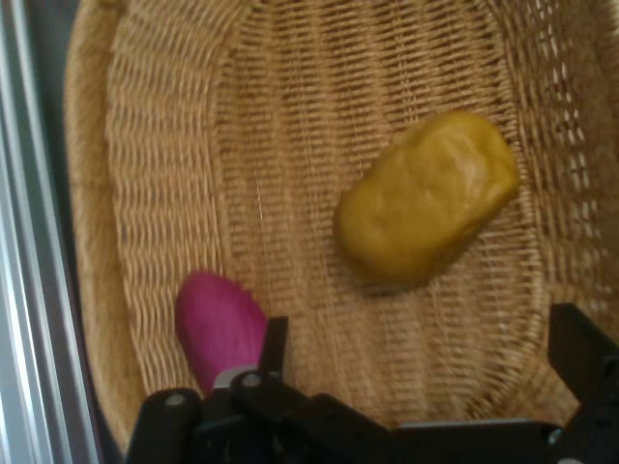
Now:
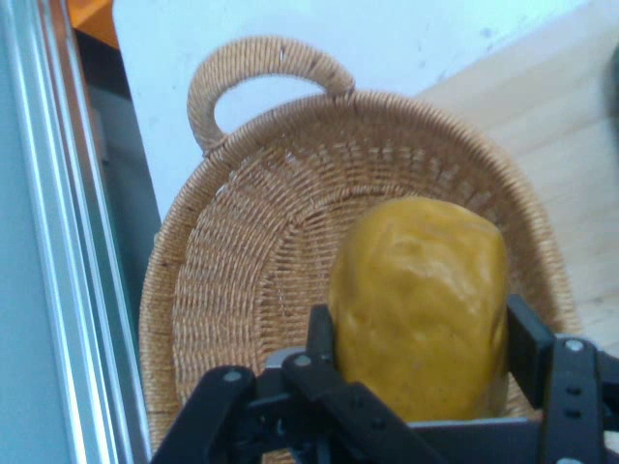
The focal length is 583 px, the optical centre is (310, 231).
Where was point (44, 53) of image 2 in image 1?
out of view
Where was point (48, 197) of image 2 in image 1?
out of view
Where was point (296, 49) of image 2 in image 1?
out of view
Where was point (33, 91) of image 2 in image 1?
out of view
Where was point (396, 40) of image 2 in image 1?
out of view
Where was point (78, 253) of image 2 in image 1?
out of view
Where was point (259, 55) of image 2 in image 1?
out of view
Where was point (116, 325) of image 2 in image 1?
[28, 131]
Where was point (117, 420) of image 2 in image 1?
[27, 238]
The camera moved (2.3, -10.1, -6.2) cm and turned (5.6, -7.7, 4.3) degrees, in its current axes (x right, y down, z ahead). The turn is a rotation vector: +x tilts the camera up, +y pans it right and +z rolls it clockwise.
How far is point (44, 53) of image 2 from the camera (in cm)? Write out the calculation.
Same point in image 1: out of view, so can't triangulate
Depth by eye ≈ 56.9 cm
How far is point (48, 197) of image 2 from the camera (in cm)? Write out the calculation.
Same point in image 1: out of view, so can't triangulate
Depth by eye ≈ 54.4 cm
